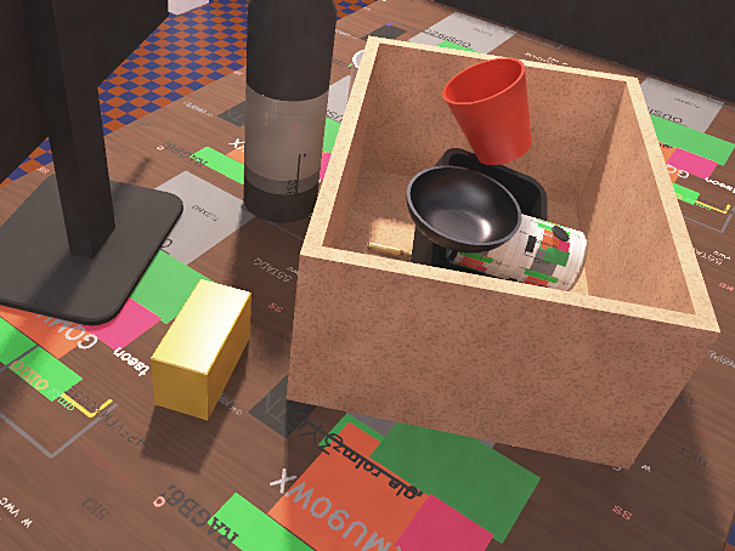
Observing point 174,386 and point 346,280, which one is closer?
point 346,280

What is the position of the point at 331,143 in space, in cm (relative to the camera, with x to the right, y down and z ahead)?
(-5.0, -17.7, 96.9)

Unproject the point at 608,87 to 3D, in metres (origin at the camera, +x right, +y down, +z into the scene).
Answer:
(0.263, -0.206, 0.825)

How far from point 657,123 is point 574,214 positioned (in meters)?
0.319

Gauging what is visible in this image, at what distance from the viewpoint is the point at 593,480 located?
624 mm

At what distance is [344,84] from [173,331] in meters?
0.619

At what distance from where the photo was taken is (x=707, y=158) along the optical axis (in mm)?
1064

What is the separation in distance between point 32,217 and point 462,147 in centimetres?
50.6

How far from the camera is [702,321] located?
1.749 feet

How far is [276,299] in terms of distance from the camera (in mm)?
734

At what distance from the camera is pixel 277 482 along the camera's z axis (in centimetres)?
57.6

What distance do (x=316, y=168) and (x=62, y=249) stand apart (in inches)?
11.30

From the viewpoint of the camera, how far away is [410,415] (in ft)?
2.071

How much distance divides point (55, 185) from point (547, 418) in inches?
23.22

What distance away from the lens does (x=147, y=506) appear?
21.39 inches

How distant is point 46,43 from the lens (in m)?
0.575

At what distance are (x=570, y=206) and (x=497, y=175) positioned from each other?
7.22 inches

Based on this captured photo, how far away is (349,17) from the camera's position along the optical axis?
129.1 centimetres

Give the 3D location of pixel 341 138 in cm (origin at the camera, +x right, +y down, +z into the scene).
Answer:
(-2.4, -12.4, 65.6)
